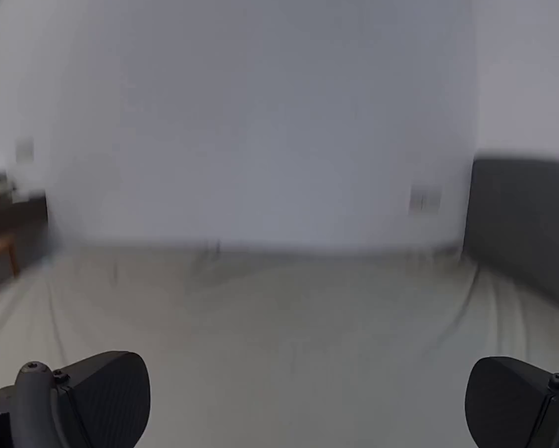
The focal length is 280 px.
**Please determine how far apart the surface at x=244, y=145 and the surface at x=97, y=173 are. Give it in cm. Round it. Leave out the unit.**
76

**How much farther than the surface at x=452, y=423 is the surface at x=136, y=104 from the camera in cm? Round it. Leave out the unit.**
78

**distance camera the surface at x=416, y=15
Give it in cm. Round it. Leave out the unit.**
102

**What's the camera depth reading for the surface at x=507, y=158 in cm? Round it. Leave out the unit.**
91

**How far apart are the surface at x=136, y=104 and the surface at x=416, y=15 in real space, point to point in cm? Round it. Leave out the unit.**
141

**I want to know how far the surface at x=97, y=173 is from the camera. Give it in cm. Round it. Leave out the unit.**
121

